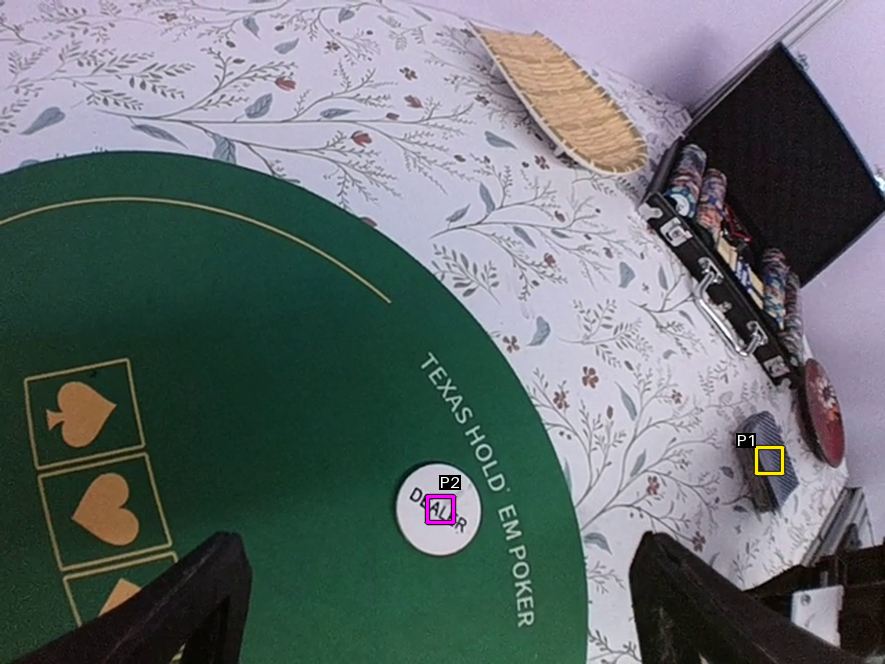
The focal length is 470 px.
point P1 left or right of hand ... right
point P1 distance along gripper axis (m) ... 0.21
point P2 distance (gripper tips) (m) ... 0.14
